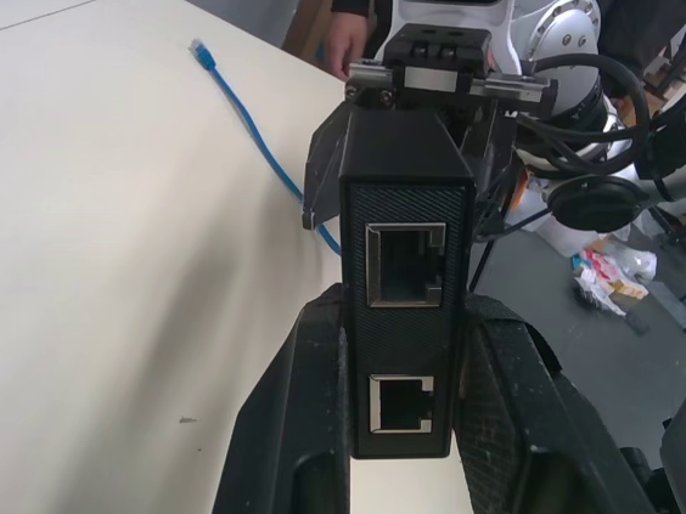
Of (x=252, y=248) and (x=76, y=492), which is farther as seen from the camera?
(x=252, y=248)

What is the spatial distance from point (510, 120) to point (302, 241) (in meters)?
0.17

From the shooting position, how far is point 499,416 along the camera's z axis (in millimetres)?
63

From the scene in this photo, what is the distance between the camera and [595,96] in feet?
0.88

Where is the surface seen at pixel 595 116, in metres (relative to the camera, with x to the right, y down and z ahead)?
(0.148, -0.083, 0.277)

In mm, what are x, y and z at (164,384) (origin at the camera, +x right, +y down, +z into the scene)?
(-75, 54, 203)

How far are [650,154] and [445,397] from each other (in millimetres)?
303

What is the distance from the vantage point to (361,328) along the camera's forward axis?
0.08 m

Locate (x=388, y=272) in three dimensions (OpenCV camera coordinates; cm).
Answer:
(0.8, 0.3, 8.0)

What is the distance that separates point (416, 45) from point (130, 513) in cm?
18.9

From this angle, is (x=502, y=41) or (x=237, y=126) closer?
(x=502, y=41)

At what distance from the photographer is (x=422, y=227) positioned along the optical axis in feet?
0.25

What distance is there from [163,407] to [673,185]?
12.85 inches

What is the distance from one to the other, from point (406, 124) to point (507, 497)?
0.07 metres

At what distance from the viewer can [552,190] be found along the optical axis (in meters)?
0.32

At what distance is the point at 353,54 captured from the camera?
76.5 centimetres

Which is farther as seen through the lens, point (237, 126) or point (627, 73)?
point (237, 126)

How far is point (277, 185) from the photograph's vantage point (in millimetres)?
353

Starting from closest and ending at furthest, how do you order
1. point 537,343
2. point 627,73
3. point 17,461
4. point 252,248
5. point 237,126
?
point 537,343
point 17,461
point 627,73
point 252,248
point 237,126

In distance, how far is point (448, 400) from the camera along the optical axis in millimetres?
83

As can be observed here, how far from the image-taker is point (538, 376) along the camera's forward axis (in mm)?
65

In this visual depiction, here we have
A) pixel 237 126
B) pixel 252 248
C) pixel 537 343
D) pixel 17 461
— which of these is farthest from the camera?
pixel 237 126

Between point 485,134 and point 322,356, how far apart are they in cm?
12.3
